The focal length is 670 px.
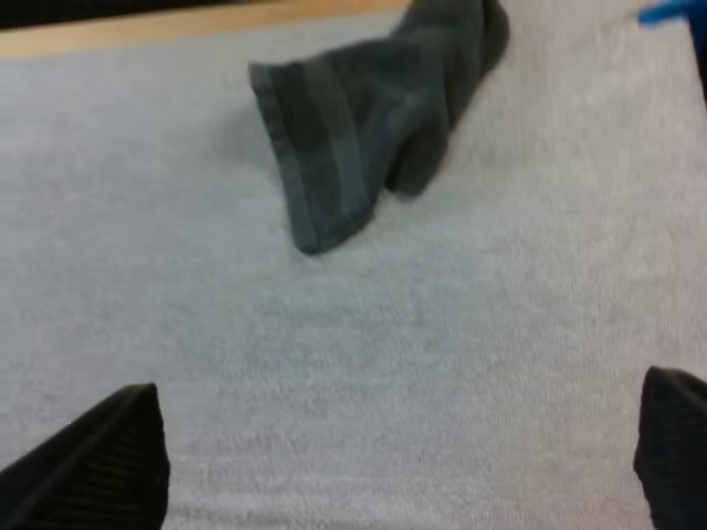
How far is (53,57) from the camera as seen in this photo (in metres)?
0.687

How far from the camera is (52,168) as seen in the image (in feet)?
2.004

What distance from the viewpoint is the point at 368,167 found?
50.9 cm

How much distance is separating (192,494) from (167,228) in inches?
8.60

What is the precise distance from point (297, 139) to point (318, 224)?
0.077 m

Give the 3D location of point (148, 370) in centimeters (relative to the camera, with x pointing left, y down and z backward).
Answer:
(15.4, 6.9, -48.8)

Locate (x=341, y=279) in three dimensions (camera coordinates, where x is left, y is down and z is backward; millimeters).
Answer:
(14, 3, -493)

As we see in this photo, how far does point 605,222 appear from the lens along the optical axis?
0.473 meters

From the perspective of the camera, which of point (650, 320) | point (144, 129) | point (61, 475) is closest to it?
point (61, 475)

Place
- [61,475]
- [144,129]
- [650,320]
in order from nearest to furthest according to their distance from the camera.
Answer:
[61,475] → [650,320] → [144,129]

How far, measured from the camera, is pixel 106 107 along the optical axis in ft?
2.081

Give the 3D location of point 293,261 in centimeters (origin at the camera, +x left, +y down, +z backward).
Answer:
(5.2, -1.1, -51.0)

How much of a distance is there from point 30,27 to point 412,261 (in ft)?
1.748

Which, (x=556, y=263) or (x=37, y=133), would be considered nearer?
(x=556, y=263)

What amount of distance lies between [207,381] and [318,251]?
12.5 centimetres

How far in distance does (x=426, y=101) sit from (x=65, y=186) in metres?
0.326

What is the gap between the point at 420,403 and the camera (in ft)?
1.430

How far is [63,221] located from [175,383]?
0.198 metres

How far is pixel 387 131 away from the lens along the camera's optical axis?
1.651ft

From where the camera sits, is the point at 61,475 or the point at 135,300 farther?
the point at 135,300

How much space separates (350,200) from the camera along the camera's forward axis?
0.509 metres

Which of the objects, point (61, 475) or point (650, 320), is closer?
point (61, 475)

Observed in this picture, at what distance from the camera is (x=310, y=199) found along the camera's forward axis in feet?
1.713
